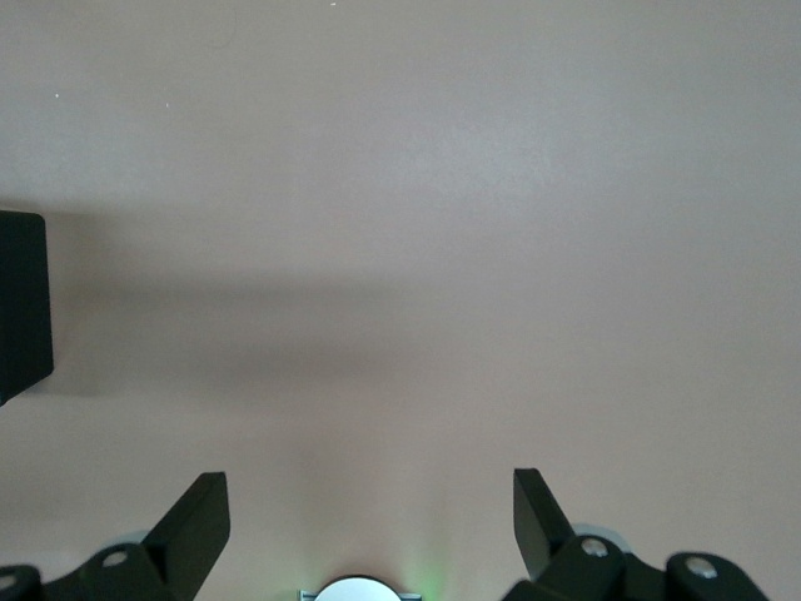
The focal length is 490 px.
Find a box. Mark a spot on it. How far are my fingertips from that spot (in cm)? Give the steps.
Where the fingertips would meet: pixel (371, 478), depth ≈ 16.4 cm
Box: pixel (19, 307), depth ≈ 59.0 cm
Ahead = object depth − fingertip depth = 59.0 − 16.4 = 42.6 cm
Right of the fingertips ≈ -46.2 cm
Down from the fingertips ≈ -5.4 cm
Straight-line distance = √(ahead² + right² + down²) = √(42.6² + (-46.2)² + (-5.4)²) = 63.1 cm
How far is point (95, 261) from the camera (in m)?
0.648
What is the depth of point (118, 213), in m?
0.635
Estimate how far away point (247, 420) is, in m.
0.684
